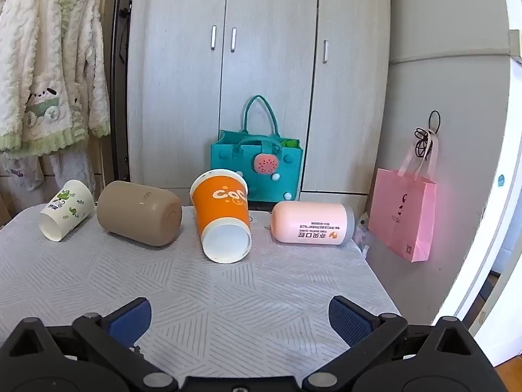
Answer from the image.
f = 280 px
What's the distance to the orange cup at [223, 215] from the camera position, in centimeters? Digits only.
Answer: 32.8
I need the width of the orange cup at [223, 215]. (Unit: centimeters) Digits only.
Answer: 6.7
